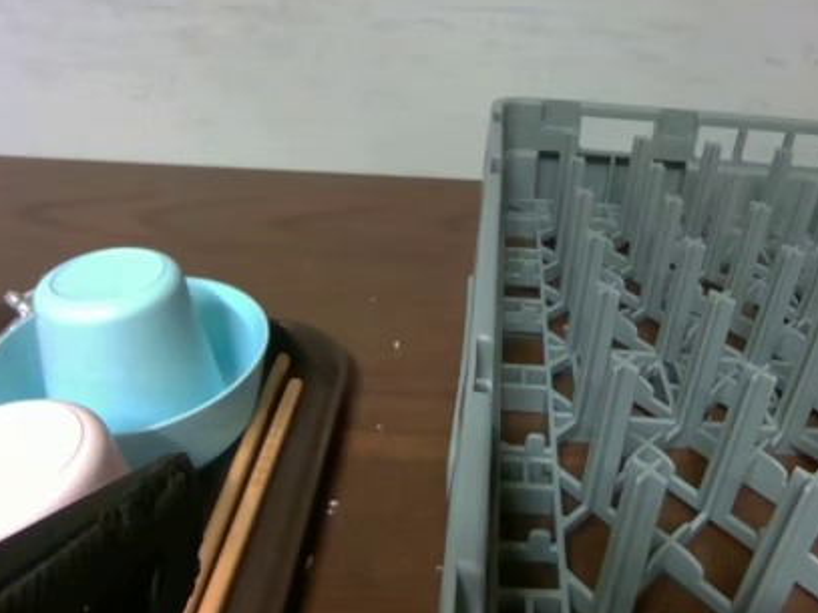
The left-right offset of the small light blue cup located at (x=149, y=358) with respect to the end effector is 14.5 cm left.
The estimated depth of the small light blue cup located at (x=149, y=358) from the camera is 26.6 cm.
